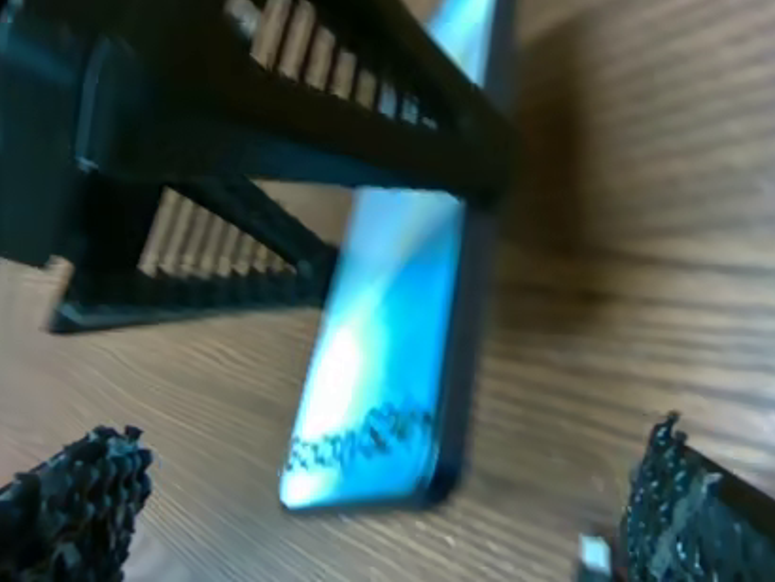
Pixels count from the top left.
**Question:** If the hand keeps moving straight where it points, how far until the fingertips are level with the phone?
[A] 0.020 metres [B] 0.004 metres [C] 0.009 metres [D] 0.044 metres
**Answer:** A

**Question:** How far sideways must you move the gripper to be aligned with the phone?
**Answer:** left: 0.004 metres

